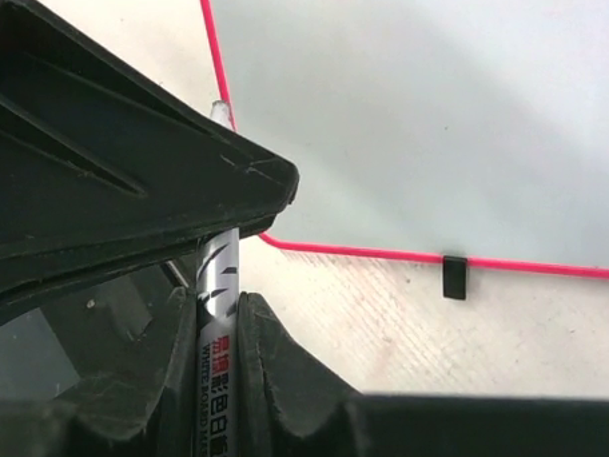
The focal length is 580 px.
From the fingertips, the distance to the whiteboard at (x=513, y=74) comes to 21.2 cm.
